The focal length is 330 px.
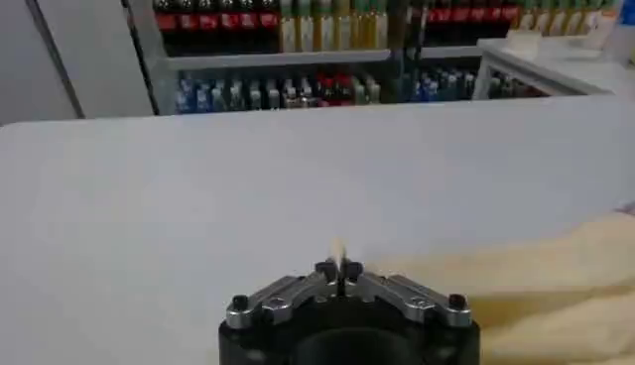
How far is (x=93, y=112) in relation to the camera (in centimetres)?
184.5

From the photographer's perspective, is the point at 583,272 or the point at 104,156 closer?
the point at 583,272

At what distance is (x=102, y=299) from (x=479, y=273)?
32.1 centimetres

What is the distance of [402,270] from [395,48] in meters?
1.177

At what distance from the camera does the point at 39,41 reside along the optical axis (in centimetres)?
162.5

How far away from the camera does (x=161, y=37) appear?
3.873ft

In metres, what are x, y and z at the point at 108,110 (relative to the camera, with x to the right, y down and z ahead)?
(-1.196, -0.434, 1.852)

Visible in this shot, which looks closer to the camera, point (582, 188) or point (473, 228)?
point (473, 228)

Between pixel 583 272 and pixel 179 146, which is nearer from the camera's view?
pixel 583 272

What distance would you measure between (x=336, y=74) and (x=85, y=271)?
4.217 ft

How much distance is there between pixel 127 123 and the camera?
1.824ft

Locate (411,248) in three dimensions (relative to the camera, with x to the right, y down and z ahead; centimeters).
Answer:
(8.9, 5.9, 31.5)

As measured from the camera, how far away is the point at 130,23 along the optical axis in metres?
1.044

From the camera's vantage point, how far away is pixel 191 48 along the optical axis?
121.4cm

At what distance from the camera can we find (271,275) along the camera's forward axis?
289 millimetres

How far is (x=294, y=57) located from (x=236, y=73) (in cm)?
34.6

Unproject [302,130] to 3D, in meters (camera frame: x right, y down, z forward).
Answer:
(-0.027, -0.092, 0.536)

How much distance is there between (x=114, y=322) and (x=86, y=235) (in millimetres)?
125

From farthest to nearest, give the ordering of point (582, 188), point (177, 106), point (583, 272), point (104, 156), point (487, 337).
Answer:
point (177, 106) → point (104, 156) → point (582, 188) → point (583, 272) → point (487, 337)

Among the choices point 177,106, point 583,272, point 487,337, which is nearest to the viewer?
point 487,337

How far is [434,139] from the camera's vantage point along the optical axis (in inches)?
20.09

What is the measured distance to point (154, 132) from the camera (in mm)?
527

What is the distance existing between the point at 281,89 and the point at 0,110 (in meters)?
1.603
